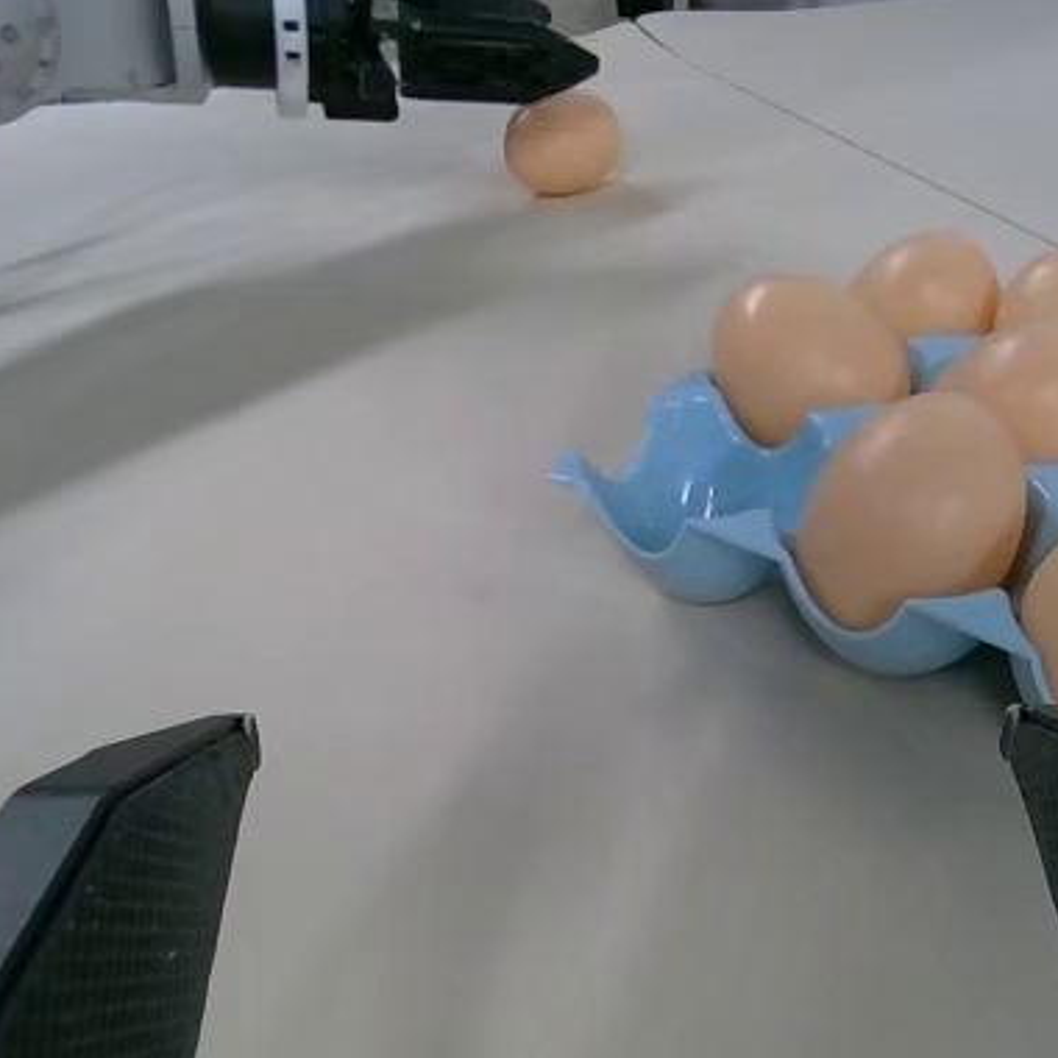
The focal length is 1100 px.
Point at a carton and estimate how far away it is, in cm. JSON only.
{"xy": [664, 524], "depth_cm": 26.2}
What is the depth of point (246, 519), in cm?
30.0
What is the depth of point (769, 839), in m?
0.20
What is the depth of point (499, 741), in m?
0.22
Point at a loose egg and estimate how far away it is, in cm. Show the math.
Pixel: (561, 146)
Endpoints: (508, 164), (619, 127)
Size in pixels = √((619 - 508)² + (164 - 127)²) = 117 px
True size ≈ 5.0 cm
Distance = focal length · true size / size in pixels = 1100 · 5.0 / 117 = 47.0 cm
